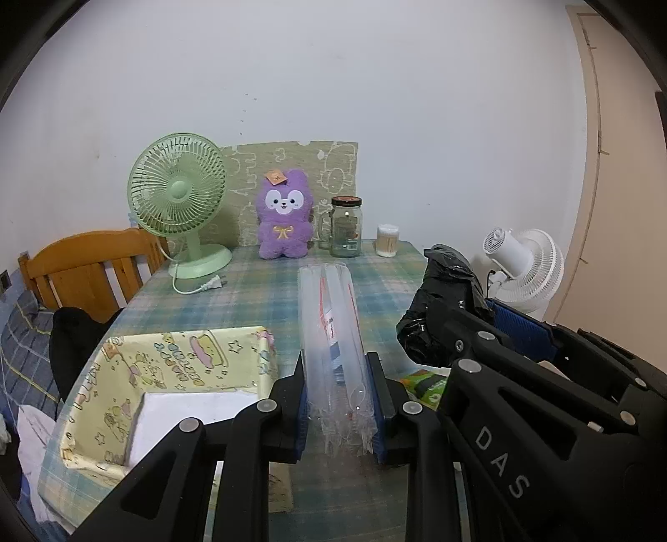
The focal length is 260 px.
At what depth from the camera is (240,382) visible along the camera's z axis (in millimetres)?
256

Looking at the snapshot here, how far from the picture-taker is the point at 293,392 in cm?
8.6

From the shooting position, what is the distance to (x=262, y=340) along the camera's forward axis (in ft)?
0.736

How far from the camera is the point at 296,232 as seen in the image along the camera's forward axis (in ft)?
1.930

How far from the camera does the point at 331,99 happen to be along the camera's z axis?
1.700ft

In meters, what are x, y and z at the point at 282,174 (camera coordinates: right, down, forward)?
(-0.136, -0.292, 0.582)

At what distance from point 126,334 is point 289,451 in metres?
0.460

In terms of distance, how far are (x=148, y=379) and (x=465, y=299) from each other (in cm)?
32.4

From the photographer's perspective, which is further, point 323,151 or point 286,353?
point 323,151

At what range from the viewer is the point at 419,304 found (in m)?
0.135

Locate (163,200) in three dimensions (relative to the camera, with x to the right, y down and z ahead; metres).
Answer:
(-0.331, -0.174, 0.388)

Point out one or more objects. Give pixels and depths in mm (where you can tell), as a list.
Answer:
- purple plush toy (286, 217): 571 mm
- glass jar (345, 227)
- green desk fan (179, 200): 403 mm
- yellow cartoon-print fabric box (167, 375): 232 mm
- plaid table (250, 292): 480 mm
- wooden headboard (87, 267)

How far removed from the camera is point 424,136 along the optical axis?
23.47 inches

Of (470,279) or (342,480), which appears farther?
(342,480)

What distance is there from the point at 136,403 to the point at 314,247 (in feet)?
1.815

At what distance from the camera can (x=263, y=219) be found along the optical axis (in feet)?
1.919

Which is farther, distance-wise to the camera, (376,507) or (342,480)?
(342,480)

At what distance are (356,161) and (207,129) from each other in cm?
40.8
